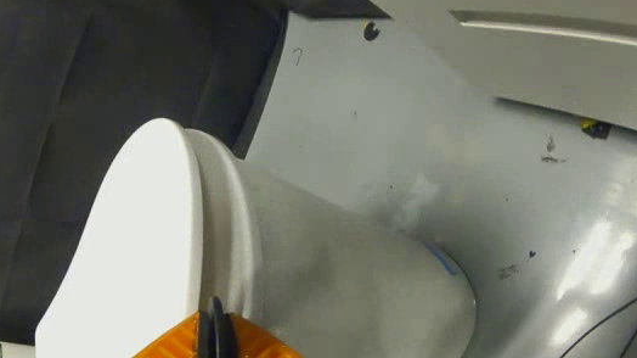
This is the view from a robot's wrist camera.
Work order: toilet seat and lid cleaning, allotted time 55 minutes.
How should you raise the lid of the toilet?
Lift gently by its free edge.
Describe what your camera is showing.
A white toilet with its lid down stands on a shiny, marked grey floor beside a black surface, with your orange and black gripper at the bottom edge.
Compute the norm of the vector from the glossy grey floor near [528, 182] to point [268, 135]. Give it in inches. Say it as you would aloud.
twenty-nine inches
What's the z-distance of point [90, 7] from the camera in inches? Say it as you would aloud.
thirty-four inches
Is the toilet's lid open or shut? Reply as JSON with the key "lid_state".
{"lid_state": "shut"}
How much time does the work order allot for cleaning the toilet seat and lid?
The work order allots 55 minutes.
